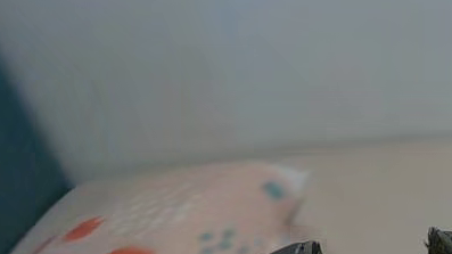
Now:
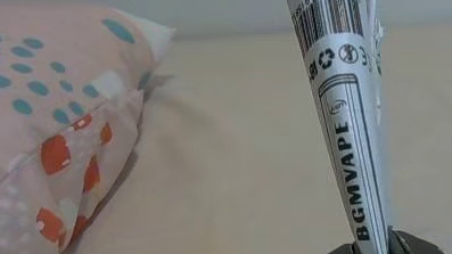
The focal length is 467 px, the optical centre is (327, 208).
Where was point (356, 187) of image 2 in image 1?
moved
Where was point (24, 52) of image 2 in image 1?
[225, 246]
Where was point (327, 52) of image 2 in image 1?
moved
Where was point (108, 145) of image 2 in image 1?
out of view
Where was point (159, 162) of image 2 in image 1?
out of view
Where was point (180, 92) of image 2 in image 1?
[312, 222]
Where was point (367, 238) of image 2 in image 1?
moved
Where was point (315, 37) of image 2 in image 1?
moved
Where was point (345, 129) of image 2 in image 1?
moved
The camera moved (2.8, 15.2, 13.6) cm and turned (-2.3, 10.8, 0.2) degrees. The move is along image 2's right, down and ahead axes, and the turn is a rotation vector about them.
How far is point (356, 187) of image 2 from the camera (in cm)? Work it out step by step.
Match in image 1: it moved, so can't triangulate
Depth ~ 8.5 cm
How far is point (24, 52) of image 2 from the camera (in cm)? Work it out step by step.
Match in image 1: (225, 246)
Lens distortion: small
Without the rotation = (225, 246) rotated by (2.3, -10.8, -0.2) degrees = (128, 229)
Parallax in y = 229 - 52 = 177 px
Pixels from centre = 229 - 208 = 21 px
Depth = (focal length * move down - pixels from centre * move ahead) / parallax = (467 * 15.2 - 21 * 13.6) / 177 = (7098.4 - 285.6) / 177 = 6812.8 / 177 = 38.5 cm
